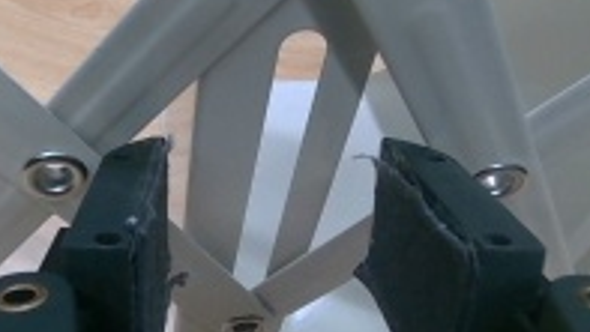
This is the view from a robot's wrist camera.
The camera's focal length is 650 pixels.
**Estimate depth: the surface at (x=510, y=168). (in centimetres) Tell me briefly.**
It's about 10.2 centimetres away.

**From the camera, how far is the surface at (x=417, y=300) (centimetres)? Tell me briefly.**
That's 8.9 centimetres.

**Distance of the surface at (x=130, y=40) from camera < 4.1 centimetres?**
nope

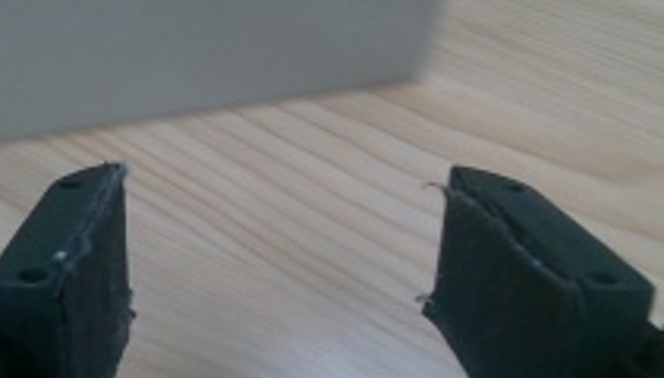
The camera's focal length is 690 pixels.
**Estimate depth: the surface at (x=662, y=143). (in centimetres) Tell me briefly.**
It's about 19.7 centimetres away.

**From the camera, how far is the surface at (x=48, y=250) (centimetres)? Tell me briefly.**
That's 7.3 centimetres.

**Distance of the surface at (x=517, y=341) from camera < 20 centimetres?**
yep

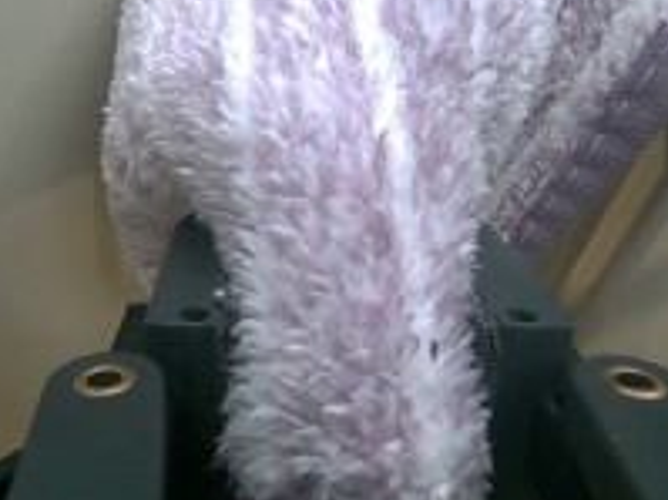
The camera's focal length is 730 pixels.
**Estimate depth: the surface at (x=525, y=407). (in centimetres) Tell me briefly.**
It's about 7.9 centimetres away.

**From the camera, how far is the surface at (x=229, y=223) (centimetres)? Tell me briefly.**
That's 8.6 centimetres.

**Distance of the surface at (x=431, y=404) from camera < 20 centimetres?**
yep

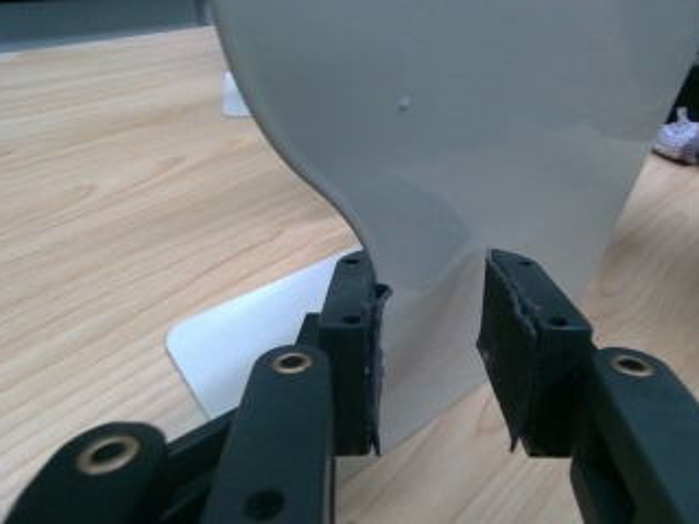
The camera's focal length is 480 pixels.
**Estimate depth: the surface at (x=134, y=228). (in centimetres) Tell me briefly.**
It's about 22.7 centimetres away.

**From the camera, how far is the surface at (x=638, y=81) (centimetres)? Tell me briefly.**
That's 12.8 centimetres.

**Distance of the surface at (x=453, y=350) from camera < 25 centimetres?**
yep

